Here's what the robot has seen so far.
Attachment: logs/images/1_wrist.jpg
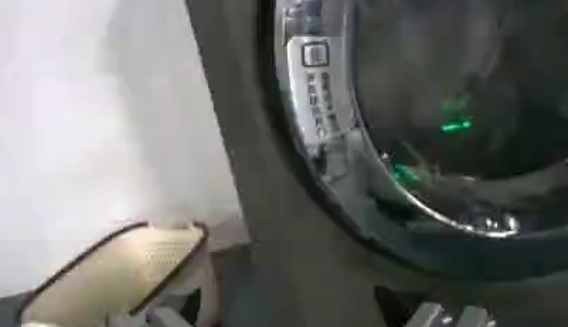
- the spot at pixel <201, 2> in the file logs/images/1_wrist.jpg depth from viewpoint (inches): 17.1
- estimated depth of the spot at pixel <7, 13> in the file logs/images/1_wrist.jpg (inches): 35.0
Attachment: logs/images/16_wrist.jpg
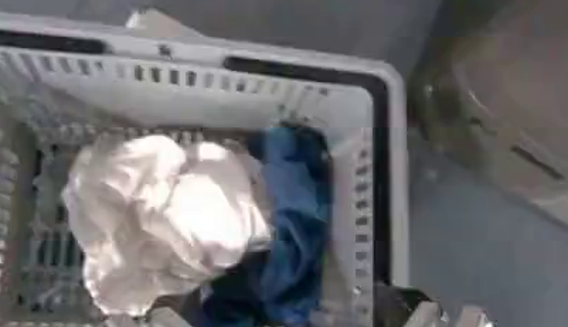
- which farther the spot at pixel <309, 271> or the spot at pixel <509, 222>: spot at pixel <509, 222>
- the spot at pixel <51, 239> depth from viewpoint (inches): 23.1
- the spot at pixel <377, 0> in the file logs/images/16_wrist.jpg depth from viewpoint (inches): 30.8
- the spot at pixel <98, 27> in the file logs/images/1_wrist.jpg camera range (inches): 36.2
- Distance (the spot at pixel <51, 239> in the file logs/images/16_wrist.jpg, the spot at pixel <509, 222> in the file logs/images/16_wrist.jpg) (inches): 26.0
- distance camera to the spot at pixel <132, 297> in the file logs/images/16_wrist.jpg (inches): 20.4
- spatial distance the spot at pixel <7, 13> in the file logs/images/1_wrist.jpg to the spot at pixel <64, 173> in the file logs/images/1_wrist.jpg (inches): 13.1
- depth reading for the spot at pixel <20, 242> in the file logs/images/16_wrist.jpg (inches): 22.3
